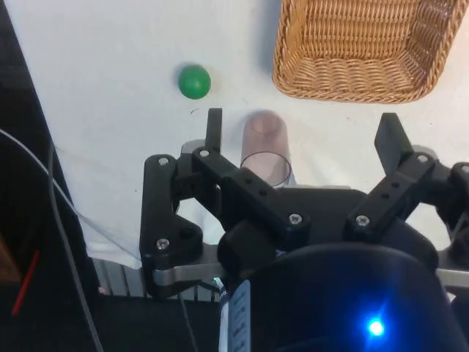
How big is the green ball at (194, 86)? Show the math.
Physical size ≈ 4.3 cm
Edge pixels: (194, 65), (194, 99)
Size in pixels = 99 - 65 = 34 px
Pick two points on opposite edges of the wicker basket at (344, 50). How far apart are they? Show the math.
Physical size ≈ 19.0 cm
Edge pixels: (275, 51), (448, 51)
Size in pixels = 448 - 275 = 173 px
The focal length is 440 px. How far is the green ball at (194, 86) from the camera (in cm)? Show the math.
Depth = focal length × physical size / size in pixels = 440 × 4.3 / 34 = 55.6 cm
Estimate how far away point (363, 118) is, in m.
0.650
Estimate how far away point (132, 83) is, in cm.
62.5
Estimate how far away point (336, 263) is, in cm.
11.4
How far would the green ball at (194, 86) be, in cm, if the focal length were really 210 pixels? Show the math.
Depth = focal length × physical size / size in pixels = 210 × 4.3 / 34 = 26.6 cm
